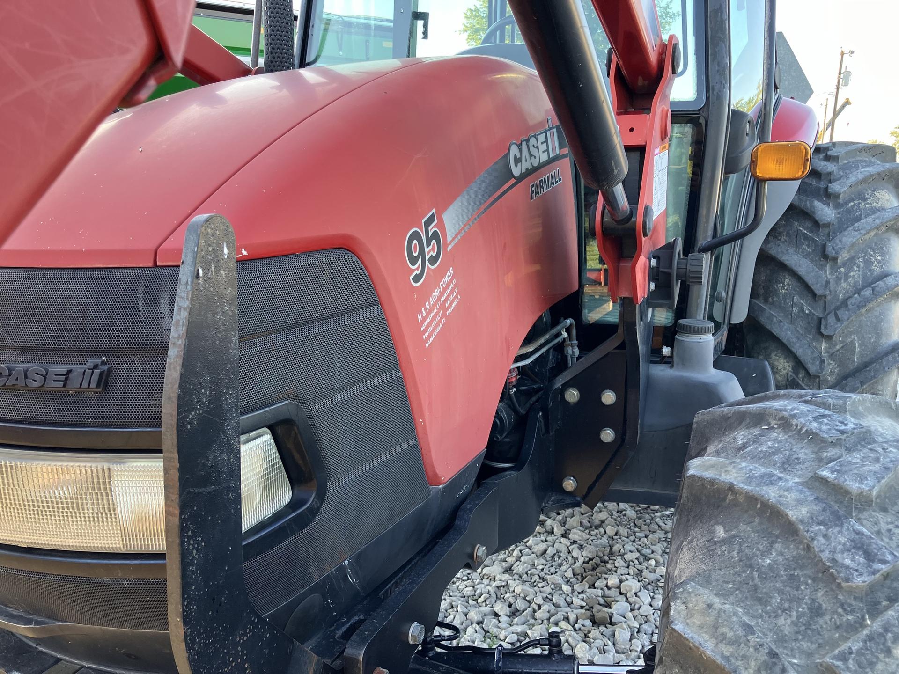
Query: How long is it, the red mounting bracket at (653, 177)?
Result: 0.66 meters.
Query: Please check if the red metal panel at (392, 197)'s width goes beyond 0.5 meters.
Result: Yes.
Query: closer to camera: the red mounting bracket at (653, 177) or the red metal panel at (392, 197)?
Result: The red metal panel.
